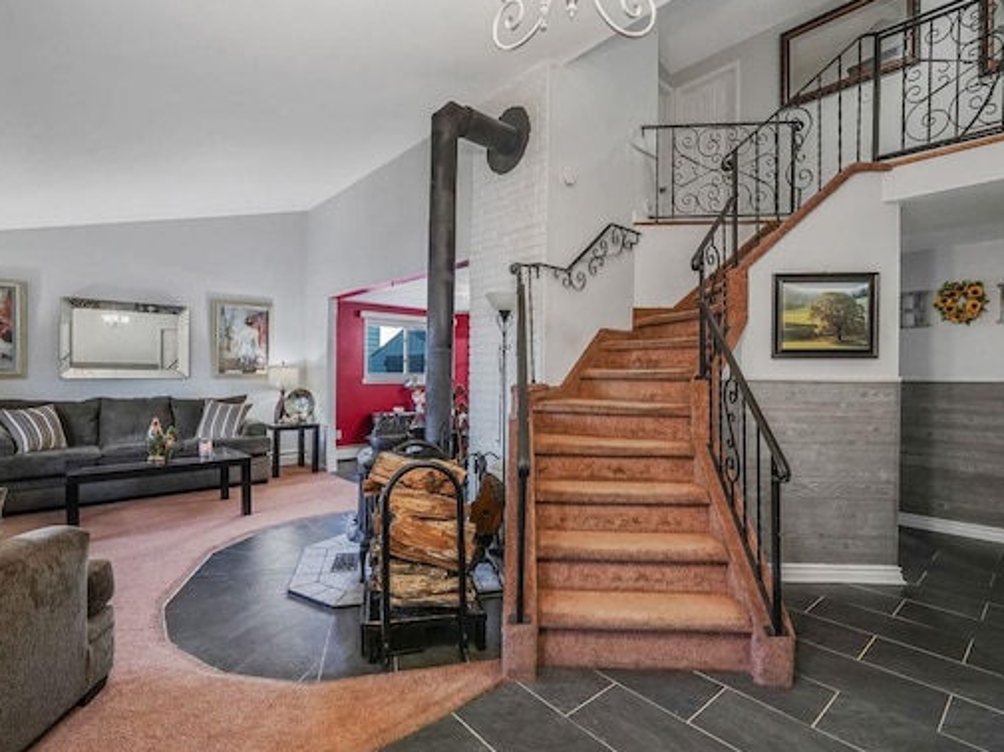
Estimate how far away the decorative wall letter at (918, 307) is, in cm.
443.0
